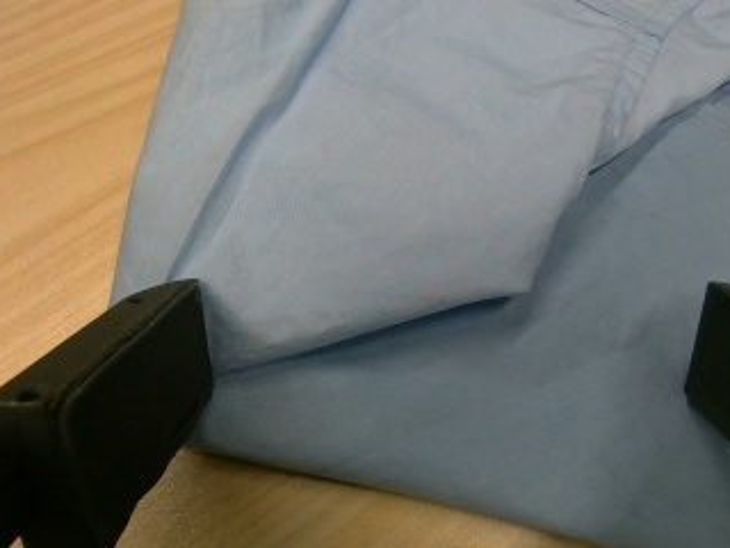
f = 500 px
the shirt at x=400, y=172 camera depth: 104 millimeters
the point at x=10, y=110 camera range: 139 millimeters
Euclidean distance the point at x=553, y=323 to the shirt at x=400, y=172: 44 millimeters
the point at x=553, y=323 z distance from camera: 92 millimeters
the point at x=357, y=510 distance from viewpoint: 90 millimeters
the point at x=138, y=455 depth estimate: 73 millimeters
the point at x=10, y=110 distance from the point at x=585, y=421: 160 millimeters
